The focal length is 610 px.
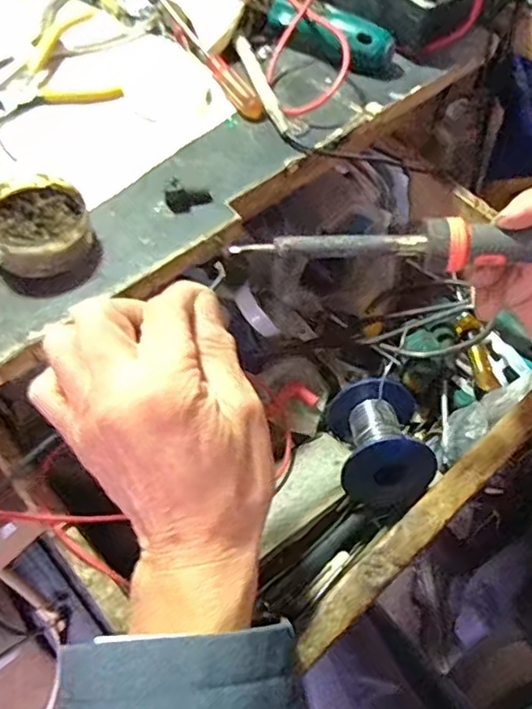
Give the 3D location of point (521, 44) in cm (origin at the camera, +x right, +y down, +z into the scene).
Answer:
(20.4, -24.8, 48.2)

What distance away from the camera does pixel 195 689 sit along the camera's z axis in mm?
245

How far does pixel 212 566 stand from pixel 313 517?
0.520 ft

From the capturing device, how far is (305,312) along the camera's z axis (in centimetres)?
51.7

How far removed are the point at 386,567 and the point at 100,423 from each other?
0.177 m

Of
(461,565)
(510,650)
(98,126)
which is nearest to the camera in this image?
(98,126)

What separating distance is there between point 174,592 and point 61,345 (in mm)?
122

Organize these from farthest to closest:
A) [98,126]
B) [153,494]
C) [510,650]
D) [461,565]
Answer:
[461,565], [510,650], [98,126], [153,494]

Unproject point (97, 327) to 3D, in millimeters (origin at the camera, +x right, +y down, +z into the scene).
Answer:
(-76, -12, 275)

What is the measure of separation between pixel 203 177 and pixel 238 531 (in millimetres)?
215

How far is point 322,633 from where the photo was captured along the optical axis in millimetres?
317

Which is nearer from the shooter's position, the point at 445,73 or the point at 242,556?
the point at 242,556

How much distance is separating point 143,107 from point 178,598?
0.309 m

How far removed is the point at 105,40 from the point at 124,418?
0.325 m

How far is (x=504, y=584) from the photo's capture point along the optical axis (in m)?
0.745

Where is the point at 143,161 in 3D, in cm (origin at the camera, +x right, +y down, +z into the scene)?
(-7.7, -12.2, 38.6)

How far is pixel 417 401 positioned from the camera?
0.501 meters

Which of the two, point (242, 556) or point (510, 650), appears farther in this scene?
point (510, 650)

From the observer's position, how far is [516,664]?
0.538 m

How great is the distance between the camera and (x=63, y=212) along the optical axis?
0.343 m

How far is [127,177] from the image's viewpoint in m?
0.379

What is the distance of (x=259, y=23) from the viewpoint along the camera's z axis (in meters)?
0.460

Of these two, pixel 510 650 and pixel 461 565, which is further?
pixel 461 565
